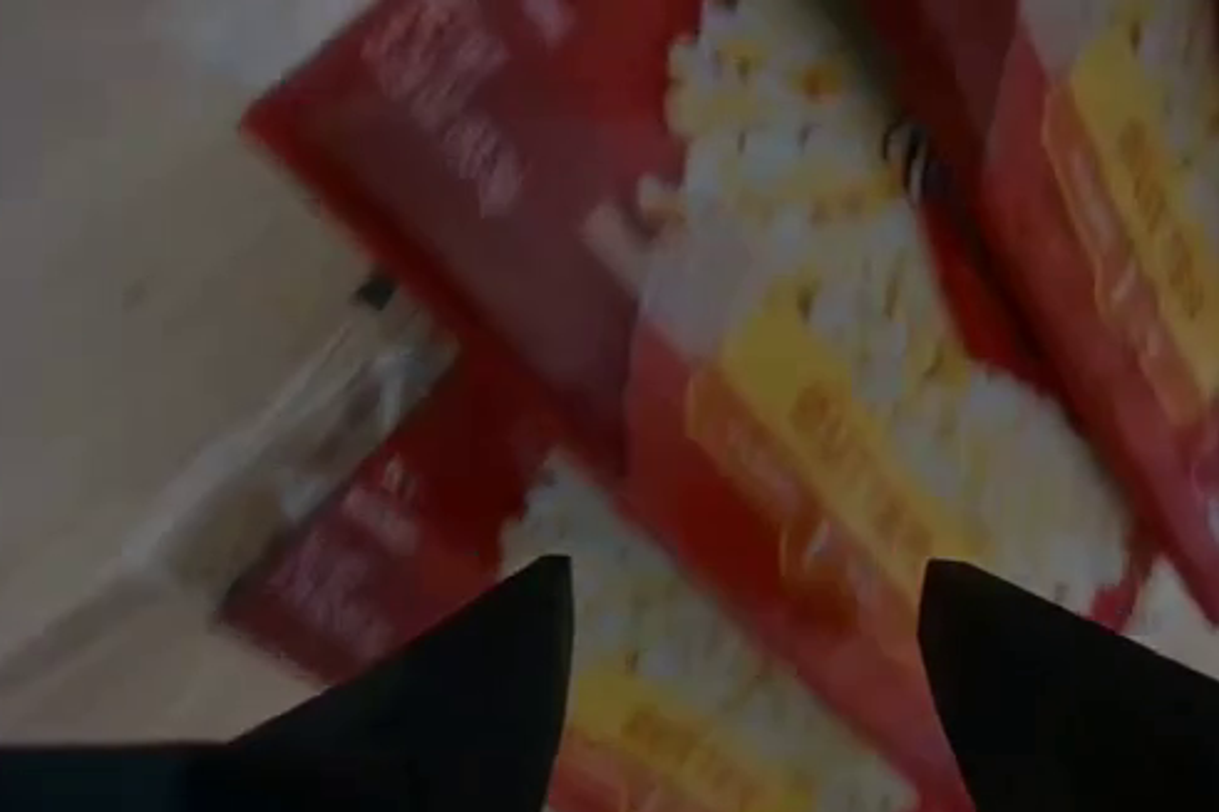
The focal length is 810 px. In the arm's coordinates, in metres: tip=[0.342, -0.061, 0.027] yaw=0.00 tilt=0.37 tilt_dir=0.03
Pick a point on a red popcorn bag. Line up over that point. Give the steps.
Red popcorn bag: pixel (624, 175)
Going straight down, the gripper lands at: (758, 595)
Offset right in the picture ≈ -0.017 m
Offset up in the picture ≈ 0.054 m
Picture right, in the arm's axes = (cos(yaw), sin(yaw)) = (cos(0.00), sin(0.00)) = (1.000, 0.000)
Picture up, in the arm's axes = (-sin(yaw), cos(yaw)) = (0.000, 1.000)
Move = offset right × picture right + offset up × picture up = -0.017 × (1.000, 0.000) + 0.054 × (0.000, 1.000) = (-0.017, 0.054) m
Target = tip + move = (0.342, -0.061) + (-0.017, 0.054) = (0.325, -0.007) m
Distance to move = √((-0.017)² + 0.054²) = 0.057 m
Lined up already (within 0.02 m)? 0.057 ≥ 0.02, so no
